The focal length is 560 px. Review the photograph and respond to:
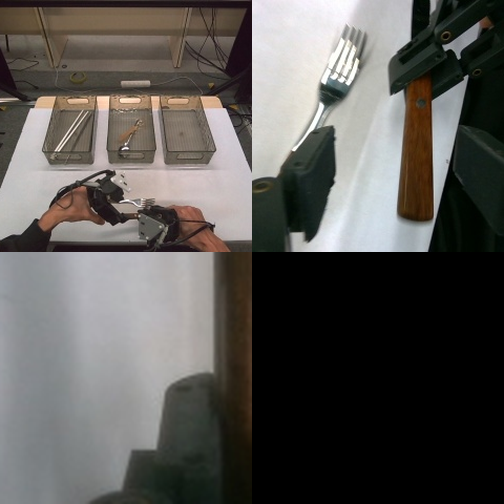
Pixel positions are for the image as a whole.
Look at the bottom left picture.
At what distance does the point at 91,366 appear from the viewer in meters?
0.13

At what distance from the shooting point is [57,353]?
128 millimetres

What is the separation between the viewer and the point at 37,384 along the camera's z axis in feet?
0.41

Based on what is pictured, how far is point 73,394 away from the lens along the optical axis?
128 millimetres

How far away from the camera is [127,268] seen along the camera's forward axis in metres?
0.14

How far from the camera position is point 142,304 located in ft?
0.46

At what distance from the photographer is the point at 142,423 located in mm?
133

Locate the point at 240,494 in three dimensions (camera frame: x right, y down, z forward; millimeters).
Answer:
(17, 17, 79)

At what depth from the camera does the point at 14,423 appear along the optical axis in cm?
12.1

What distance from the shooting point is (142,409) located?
13.4 cm
